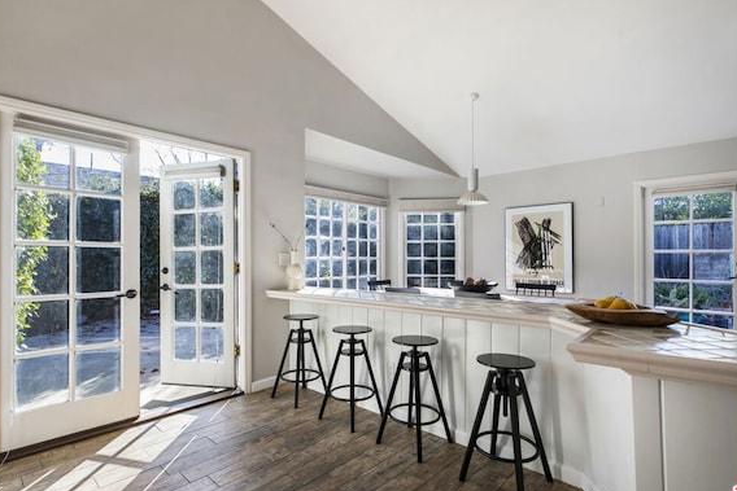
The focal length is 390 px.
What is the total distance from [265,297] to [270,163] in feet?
3.93

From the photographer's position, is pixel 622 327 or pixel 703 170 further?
pixel 703 170

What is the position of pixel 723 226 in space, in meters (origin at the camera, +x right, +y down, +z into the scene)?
(3.45, -0.19, 3.70)

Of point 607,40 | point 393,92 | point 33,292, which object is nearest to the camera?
point 33,292

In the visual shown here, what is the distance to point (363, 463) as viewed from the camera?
7.04 feet

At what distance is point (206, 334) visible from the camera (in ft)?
11.1

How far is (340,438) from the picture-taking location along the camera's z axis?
2.45 m

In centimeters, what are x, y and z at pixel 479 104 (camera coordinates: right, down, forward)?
(113, -143, 393)

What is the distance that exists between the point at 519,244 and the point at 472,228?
29.3 inches

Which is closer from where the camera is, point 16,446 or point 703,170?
point 16,446

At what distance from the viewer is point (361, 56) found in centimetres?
377

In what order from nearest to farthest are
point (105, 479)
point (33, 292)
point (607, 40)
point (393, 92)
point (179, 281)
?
point (105, 479) → point (33, 292) → point (607, 40) → point (179, 281) → point (393, 92)

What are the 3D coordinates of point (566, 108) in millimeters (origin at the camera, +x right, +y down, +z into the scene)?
(1901, -1317, 3712)

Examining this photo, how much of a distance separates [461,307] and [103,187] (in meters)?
2.53

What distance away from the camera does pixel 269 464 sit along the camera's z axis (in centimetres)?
214

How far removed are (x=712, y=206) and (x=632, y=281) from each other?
1008mm

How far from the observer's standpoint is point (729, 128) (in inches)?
138

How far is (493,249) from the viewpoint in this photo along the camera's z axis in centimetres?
526

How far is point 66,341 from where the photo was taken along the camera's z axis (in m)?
2.51

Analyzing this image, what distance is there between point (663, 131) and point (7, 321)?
5.39 m

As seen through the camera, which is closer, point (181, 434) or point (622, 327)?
point (622, 327)

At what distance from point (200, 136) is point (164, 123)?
26 cm

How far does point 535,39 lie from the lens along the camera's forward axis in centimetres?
305
